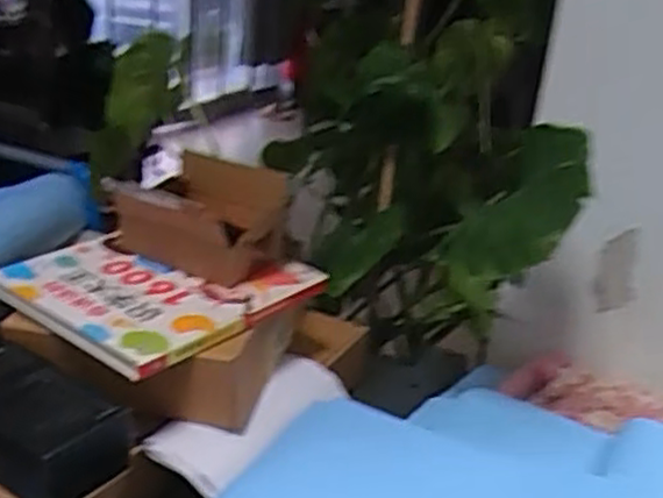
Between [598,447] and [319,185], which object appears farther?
[319,185]

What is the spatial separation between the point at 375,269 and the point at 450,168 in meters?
0.303

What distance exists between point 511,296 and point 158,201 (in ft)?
1.767

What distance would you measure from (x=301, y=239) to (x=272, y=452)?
444 mm

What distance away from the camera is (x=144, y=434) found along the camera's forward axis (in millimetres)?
834

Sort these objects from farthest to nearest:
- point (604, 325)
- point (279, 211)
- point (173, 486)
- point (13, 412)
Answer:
point (604, 325) > point (279, 211) > point (173, 486) > point (13, 412)

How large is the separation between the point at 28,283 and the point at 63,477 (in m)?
0.222

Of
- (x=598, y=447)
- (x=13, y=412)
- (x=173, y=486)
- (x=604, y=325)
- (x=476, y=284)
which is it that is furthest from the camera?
(x=476, y=284)

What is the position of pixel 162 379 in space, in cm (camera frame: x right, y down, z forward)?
(-17.4, 13.4, 83.0)

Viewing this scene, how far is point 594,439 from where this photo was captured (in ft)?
2.956

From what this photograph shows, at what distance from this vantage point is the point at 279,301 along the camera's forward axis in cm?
90.4

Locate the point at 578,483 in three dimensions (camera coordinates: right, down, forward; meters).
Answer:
(0.242, 0.230, 0.798)

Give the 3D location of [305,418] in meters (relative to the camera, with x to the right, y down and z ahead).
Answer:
(-0.028, 0.184, 0.883)

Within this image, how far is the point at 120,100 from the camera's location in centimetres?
151.9

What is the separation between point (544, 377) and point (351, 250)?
33.5 centimetres

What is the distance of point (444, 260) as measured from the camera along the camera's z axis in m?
0.943

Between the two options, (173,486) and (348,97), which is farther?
(348,97)

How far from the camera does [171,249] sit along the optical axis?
934mm

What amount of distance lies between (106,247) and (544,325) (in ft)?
2.025

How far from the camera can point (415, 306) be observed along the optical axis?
146.2cm

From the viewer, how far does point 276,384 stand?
921mm

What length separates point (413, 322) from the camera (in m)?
1.489

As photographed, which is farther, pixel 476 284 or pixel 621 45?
pixel 476 284
